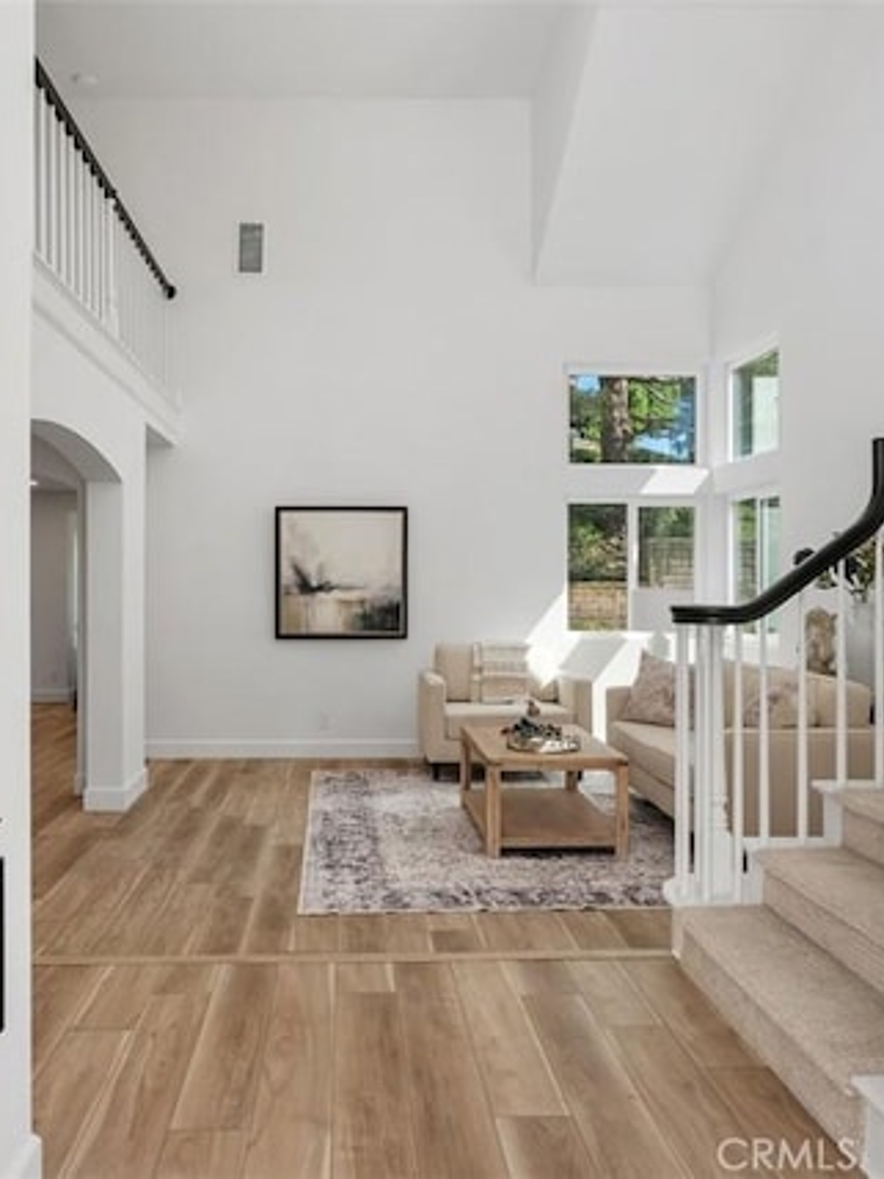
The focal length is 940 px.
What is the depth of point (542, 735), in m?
4.836
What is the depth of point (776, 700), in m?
4.625
